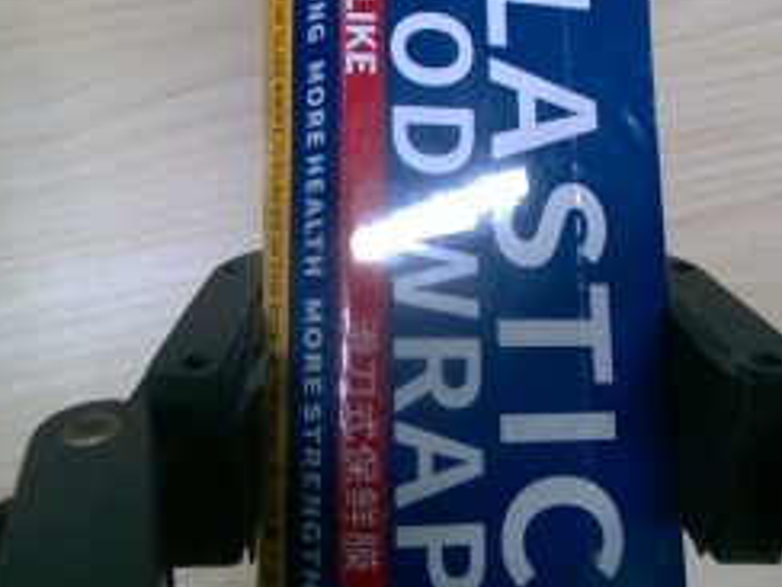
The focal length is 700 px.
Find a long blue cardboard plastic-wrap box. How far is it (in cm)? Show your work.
Location: (475, 194)
Opposite edges: (267, 256), (665, 256)
Apparent span = 665 - 267 = 398 px
Actual span ≈ 4.9 cm
Depth = focal length · actual span / apparent span = 700 · 4.9 / 398 = 8.6 cm
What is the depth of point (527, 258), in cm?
8.4
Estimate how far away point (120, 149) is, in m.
0.222
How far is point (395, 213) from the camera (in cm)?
8.3
